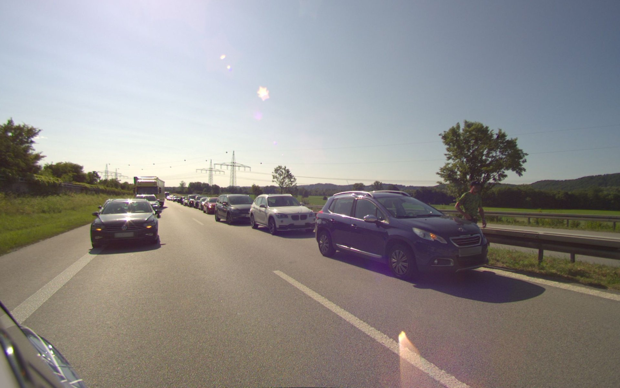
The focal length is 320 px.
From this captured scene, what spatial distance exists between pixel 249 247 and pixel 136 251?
3.14 m

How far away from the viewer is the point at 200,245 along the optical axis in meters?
10.0

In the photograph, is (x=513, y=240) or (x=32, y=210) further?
(x=32, y=210)

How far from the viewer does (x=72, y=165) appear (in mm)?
47266

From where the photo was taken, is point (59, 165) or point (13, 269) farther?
point (59, 165)

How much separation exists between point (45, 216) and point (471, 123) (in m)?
33.9

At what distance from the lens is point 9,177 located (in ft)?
69.2

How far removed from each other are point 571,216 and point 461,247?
1666 centimetres

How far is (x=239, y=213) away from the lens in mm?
16897

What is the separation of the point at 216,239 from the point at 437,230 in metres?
8.37

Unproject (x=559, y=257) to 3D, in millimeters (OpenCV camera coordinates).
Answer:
(6089, 1493, 7726)

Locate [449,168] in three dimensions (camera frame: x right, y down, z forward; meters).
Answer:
(12.44, -2.01, 27.83)

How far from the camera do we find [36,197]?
87.7ft

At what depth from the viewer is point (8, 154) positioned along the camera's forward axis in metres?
24.3

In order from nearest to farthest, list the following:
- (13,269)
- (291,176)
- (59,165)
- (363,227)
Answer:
(363,227), (13,269), (59,165), (291,176)

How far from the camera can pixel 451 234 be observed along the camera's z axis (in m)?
5.18

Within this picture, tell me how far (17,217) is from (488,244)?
77.9ft

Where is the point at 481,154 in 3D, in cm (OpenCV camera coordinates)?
(1511, -322, 2762)

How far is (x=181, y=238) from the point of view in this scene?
11909 millimetres

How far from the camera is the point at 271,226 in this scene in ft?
41.1

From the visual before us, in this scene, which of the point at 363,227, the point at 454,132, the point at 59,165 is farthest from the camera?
the point at 59,165

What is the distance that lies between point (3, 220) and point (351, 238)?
1915 centimetres
